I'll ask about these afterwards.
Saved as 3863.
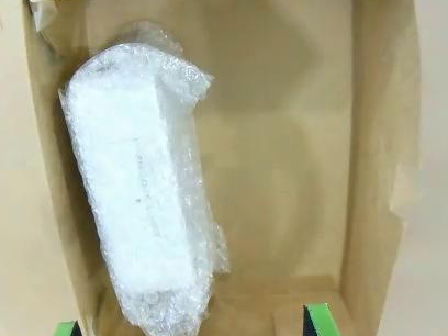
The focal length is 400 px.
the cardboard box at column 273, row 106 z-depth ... 10.5 inches
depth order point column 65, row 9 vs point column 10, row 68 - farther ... point column 65, row 9
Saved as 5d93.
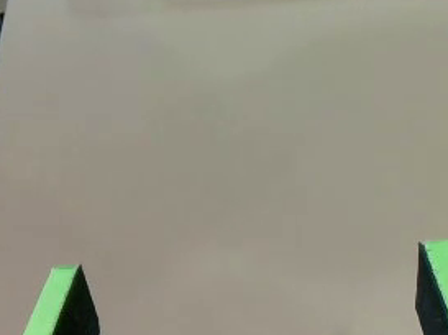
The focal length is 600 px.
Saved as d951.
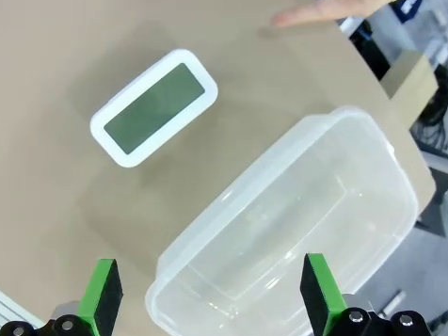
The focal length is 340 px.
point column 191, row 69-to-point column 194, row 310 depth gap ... 3.9 inches
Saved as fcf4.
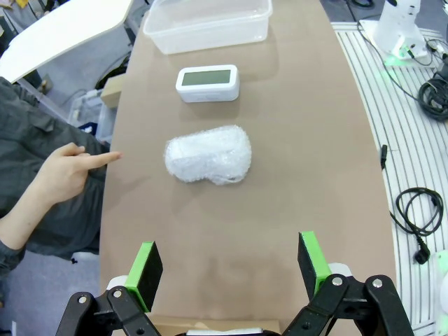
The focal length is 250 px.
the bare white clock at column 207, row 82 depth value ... 20.8 inches
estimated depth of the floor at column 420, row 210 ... 20.2 inches
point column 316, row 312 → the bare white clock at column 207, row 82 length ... 20.3 inches
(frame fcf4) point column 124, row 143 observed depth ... 22.4 inches
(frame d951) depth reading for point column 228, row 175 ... 17.2 inches
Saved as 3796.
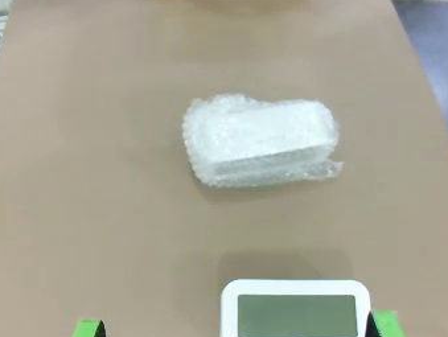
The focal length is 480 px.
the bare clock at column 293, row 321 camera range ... 16.1 inches
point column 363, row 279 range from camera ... 18.8 inches
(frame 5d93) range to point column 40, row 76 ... 24.3 inches
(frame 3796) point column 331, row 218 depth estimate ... 20.2 inches
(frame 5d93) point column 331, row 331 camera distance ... 18.8 inches
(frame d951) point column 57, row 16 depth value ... 13.2 inches
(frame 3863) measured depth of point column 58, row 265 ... 8.2 inches
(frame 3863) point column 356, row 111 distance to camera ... 10.3 inches
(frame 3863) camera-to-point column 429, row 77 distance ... 10.1 inches
